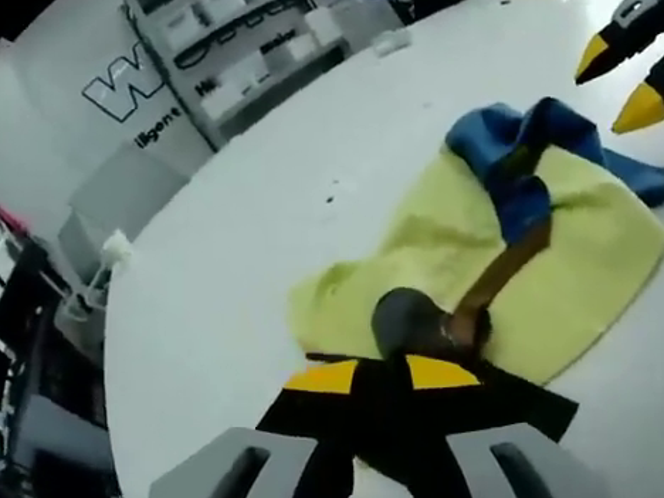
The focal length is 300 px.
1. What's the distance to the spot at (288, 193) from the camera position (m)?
About 0.425 m
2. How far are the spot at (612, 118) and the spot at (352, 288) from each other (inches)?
About 14.0 in
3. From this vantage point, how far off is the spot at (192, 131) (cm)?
About 212.1 cm
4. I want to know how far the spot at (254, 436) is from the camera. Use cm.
About 6.2 cm
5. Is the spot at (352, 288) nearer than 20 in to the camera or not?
Yes
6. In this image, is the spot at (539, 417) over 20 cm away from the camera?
No
